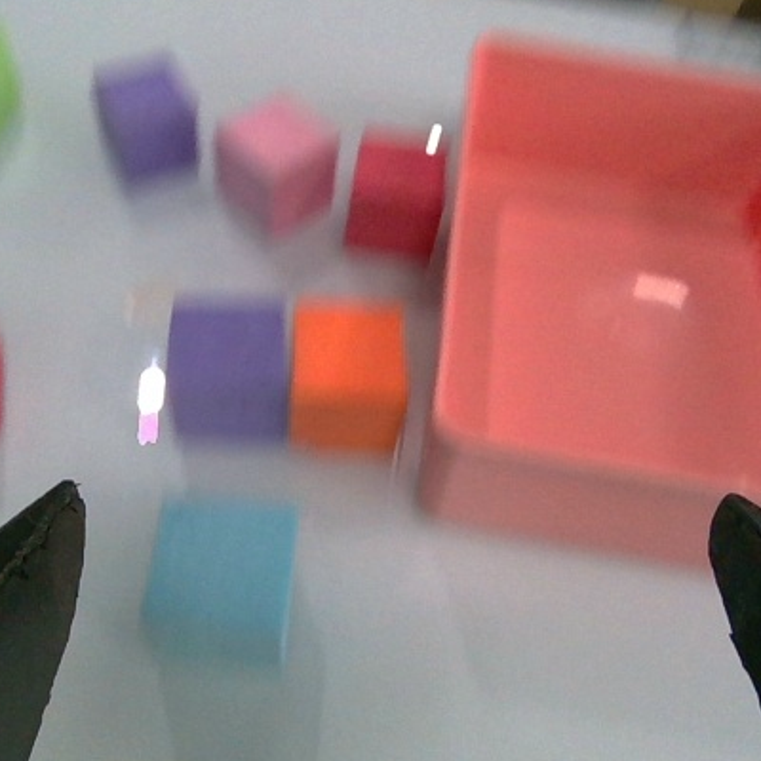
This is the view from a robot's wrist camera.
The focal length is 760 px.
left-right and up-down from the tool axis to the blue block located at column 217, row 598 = 6 centimeters to the left / 18 centimeters down
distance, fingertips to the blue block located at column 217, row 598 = 24 centimeters
